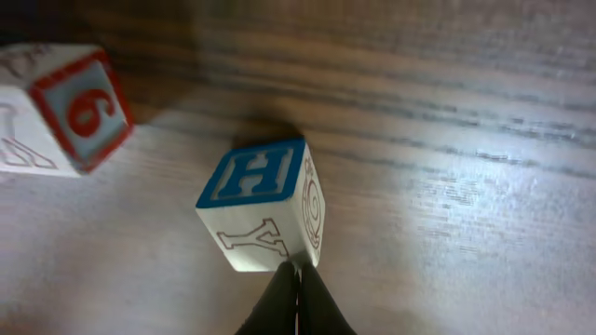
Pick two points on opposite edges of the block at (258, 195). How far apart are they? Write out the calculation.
Actual span ≈ 4.0 cm
Endpoints: (251, 148), (271, 269)
Span in pixels = sqrt((271 - 251)^2 + (269 - 148)^2) = 123 px
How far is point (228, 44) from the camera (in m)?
0.085
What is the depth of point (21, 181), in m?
0.139
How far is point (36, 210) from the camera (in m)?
0.152
